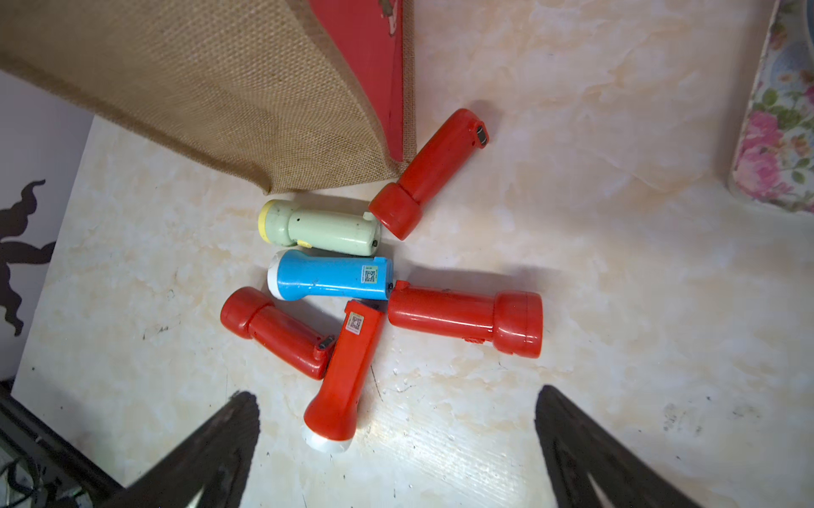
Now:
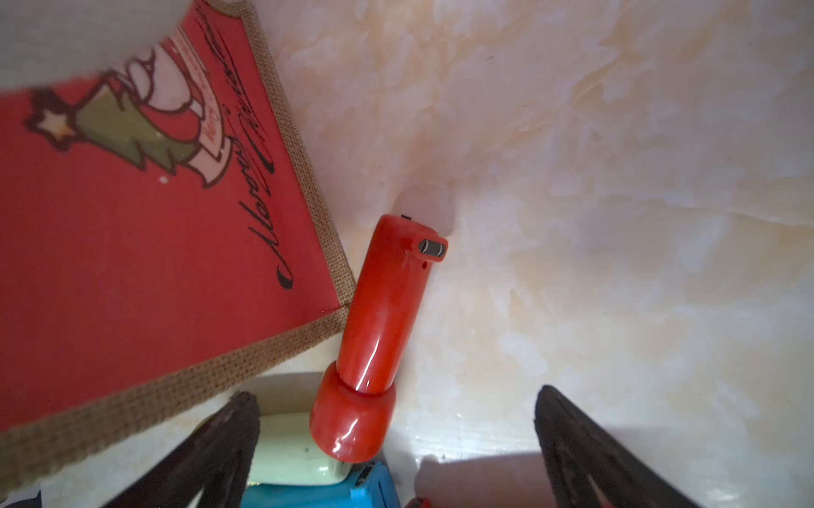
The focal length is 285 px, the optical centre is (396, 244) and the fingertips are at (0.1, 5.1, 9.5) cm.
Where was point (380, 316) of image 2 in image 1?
[440, 157]
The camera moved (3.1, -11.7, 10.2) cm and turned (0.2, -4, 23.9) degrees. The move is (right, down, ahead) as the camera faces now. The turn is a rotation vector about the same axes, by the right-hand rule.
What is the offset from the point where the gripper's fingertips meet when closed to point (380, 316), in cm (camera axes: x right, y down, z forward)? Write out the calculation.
In image 1: (440, 157)
Lens distortion: small, but non-square pixels can throw off triangulation
Estimated depth ≈ 14.9 cm
Right of the camera ≈ -0.8 cm
Down from the camera ≈ 3.5 cm
Offset = (right, down, depth) - fingertips = (-0.8, 3.5, 14.9) - (0.1, 5.1, 9.5) = (-0.9, -1.6, 5.4) cm
If I closed now, would that point be between the fingertips? no
